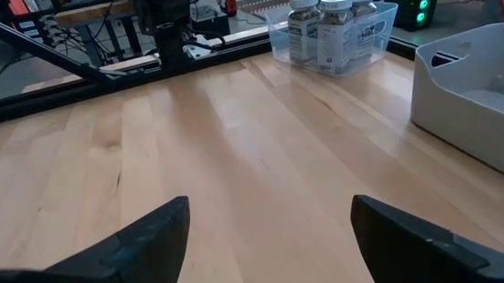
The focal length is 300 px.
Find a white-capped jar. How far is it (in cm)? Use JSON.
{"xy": [335, 25], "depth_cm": 43.8}
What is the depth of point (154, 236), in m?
0.074
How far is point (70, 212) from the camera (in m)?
0.317
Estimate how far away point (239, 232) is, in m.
0.266
